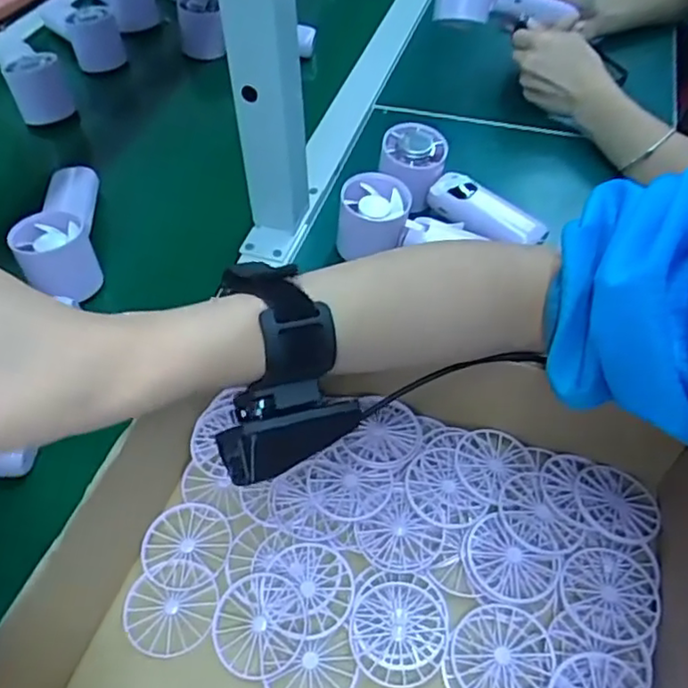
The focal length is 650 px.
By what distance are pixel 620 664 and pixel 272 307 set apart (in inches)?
9.64

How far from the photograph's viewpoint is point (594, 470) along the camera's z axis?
0.389 metres

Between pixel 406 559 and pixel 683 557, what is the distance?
0.146m

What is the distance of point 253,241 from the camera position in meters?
0.541

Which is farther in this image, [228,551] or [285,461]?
[228,551]

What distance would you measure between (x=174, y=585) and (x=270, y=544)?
5.7 centimetres

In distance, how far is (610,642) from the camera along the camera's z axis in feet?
1.076

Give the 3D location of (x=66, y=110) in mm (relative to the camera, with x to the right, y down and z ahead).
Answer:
(-289, -243, 672)

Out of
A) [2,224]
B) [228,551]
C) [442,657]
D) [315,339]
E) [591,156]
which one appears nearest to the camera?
[315,339]

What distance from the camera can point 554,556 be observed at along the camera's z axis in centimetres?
35.6

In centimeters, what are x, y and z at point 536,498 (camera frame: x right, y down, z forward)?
(11.2, 9.0, 37.7)

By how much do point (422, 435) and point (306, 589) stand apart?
0.385 ft

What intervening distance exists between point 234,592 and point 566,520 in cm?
19.0

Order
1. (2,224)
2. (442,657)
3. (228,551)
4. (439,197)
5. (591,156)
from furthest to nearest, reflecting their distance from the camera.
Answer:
1. (2,224)
2. (591,156)
3. (439,197)
4. (228,551)
5. (442,657)

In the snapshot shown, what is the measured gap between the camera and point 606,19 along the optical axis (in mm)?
713

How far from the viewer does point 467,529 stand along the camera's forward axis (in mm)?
367

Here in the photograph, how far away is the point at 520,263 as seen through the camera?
33.9 centimetres

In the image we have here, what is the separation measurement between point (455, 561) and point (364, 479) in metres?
0.070

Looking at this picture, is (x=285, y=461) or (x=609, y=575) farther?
(x=609, y=575)

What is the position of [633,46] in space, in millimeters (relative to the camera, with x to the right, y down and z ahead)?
(327, -336, 730)

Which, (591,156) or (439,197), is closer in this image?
(439,197)

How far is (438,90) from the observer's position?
0.695 metres

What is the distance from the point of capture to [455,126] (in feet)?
2.102
